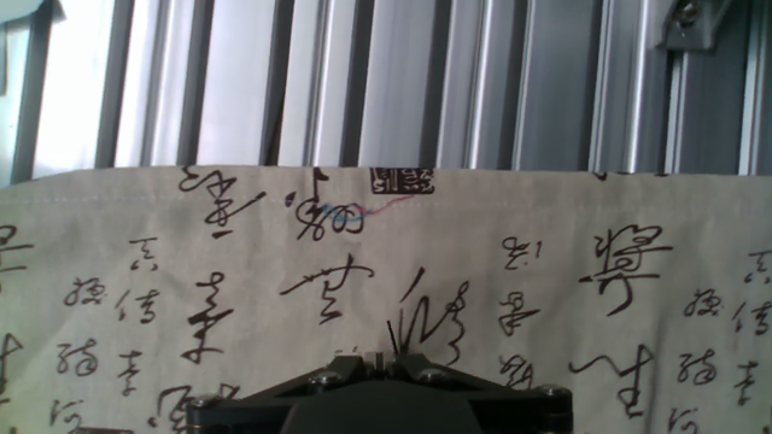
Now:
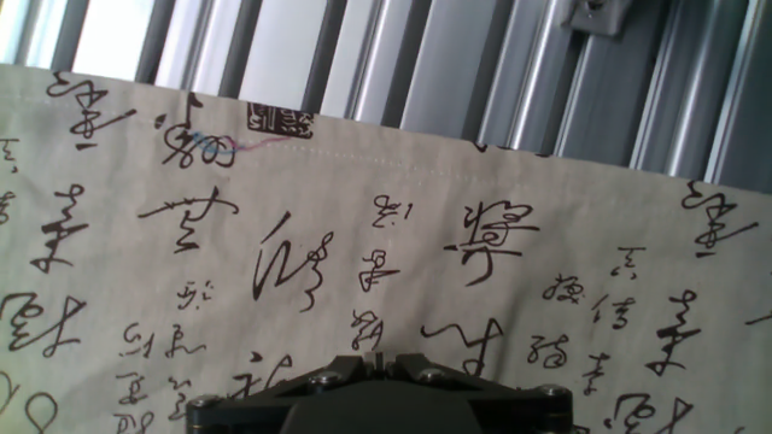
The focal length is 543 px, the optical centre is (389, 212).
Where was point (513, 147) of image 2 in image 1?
[629, 171]
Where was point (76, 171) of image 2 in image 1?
[215, 259]
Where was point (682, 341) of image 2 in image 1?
out of view
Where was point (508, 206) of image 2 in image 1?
[636, 230]
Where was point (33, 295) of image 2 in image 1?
[187, 388]
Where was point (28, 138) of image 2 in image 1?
[166, 234]
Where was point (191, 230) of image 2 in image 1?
[332, 300]
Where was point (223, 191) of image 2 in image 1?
[357, 256]
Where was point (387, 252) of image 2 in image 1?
[524, 293]
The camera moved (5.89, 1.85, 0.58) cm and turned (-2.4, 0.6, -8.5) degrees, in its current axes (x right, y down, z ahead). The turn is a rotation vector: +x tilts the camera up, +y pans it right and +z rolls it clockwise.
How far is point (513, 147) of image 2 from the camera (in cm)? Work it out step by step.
Same point in image 1: (629, 171)
Lens distortion: small
Corrected for the turn = (629, 171) rotated by (2.4, -0.6, 8.5) degrees = (628, 184)
Disparity in x = 628 − 513 = 115 px
Pixels from centre = 628 − 389 = 239 px
Depth = (focal length × move right − pixels from centre × move ahead) / disparity = (543 × 5.89 − 239 × 0.58) / 115 = (3198.27 − 138.62) / 115 = 3059.65 / 115 = 26.6 cm
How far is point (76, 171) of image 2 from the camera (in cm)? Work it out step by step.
Same point in image 1: (215, 259)
Lens distortion: small
Corrected for the turn = (215, 259) rotated by (2.4, -0.6, 8.5) degrees = (206, 210)
Disparity in x = 206 − 76 = 130 px
Pixels from centre = 206 − 389 = -183 px
Depth = (focal length × move right − pixels from centre × move ahead) / disparity = (543 × 5.89 − (-183) × 0.58) / 130 = (3198.27 − (-106.14)) / 130 = 3304.41 / 130 = 25.4 cm
